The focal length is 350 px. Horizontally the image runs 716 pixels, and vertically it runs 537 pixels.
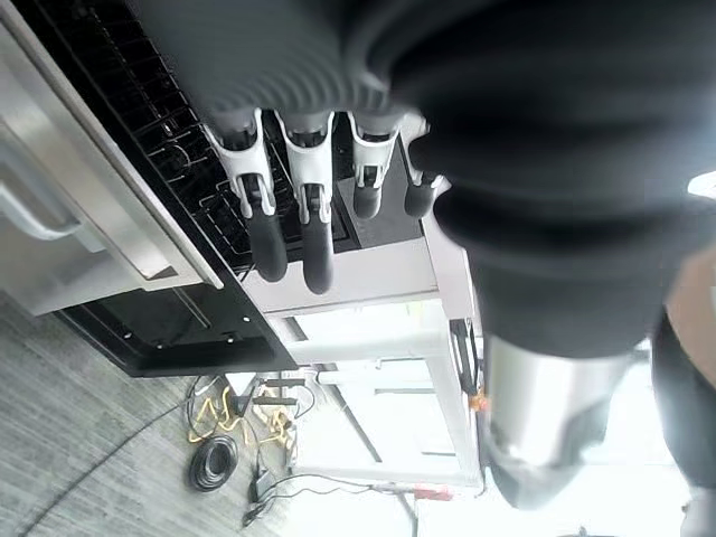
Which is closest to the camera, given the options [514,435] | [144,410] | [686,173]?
[686,173]

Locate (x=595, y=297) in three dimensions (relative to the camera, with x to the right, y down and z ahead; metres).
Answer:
(0.038, 0.001, 0.057)

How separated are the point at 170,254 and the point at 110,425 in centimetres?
67.6

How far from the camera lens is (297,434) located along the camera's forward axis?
1279 mm

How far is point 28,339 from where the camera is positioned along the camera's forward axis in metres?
0.609

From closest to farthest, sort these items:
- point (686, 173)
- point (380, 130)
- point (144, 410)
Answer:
point (686, 173) < point (380, 130) < point (144, 410)

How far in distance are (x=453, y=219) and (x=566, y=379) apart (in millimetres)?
38

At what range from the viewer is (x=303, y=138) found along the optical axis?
0.123 m

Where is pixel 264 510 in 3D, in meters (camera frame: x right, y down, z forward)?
(-0.303, 0.689, 1.094)

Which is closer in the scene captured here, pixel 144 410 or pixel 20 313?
pixel 20 313

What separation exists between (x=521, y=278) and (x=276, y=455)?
1281 mm

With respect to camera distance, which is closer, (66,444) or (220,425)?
(66,444)

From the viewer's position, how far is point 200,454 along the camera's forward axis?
903 millimetres

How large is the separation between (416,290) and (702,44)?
0.488 metres

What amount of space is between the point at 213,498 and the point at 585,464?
3.573 feet

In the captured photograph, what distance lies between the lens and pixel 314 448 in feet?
4.618

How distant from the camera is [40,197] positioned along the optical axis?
0.225 metres

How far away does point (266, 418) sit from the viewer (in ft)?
3.729

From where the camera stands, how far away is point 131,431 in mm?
758

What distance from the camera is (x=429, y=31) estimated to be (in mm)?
47

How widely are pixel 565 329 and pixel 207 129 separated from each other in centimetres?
10.1

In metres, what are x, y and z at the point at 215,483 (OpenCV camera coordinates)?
(-0.381, 0.505, 0.914)

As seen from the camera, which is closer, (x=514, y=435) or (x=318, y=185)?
(x=514, y=435)
